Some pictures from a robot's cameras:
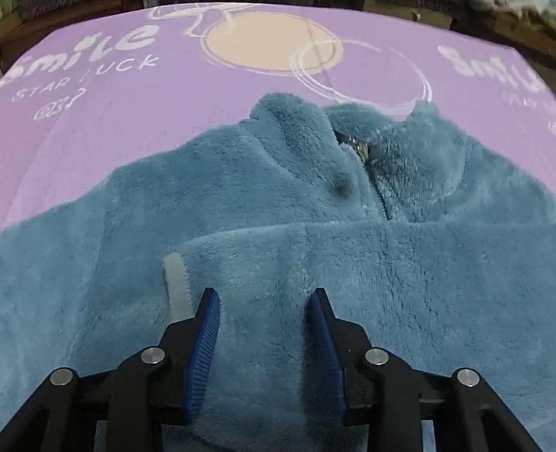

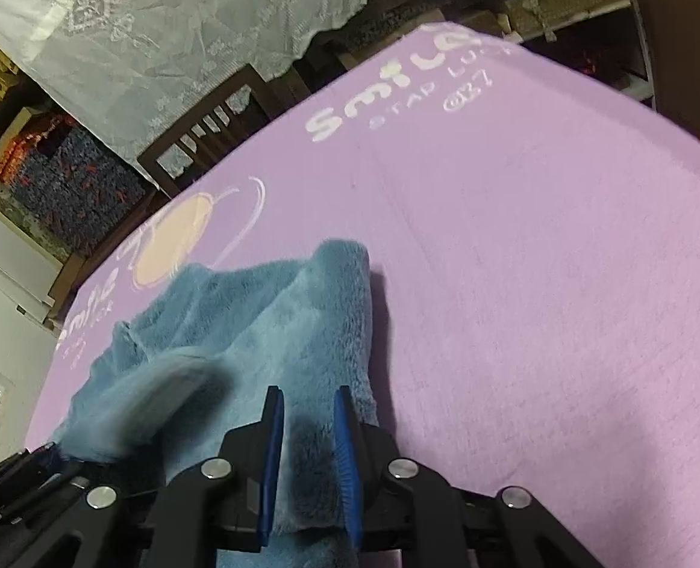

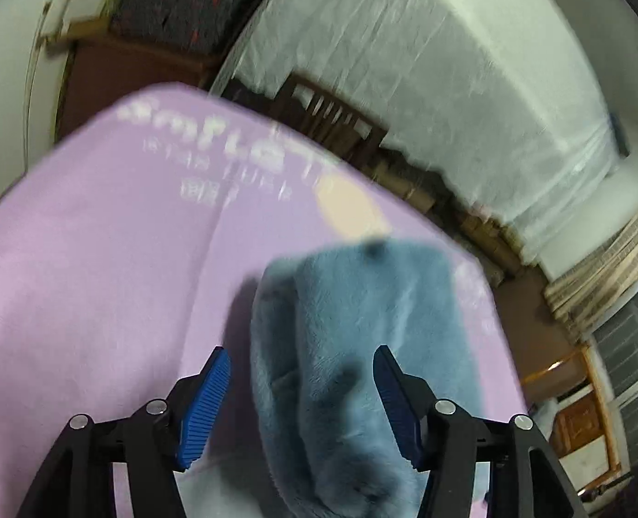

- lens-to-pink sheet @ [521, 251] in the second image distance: 17.5 centimeters.
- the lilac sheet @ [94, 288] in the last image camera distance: 14.0 centimeters.
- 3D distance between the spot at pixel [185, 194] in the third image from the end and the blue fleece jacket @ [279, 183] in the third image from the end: 4.6 centimeters.
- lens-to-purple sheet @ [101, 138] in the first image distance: 19.6 centimeters.
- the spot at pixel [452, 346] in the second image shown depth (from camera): 16.5 centimeters.
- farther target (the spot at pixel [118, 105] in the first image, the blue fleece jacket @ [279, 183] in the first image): The spot at pixel [118, 105] in the first image.
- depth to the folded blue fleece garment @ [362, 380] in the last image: 12.2 centimeters.
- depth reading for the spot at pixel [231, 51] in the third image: 77.0 centimeters.
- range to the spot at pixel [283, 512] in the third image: 12.0 centimeters.
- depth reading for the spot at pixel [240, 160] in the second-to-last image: 48.5 centimeters.
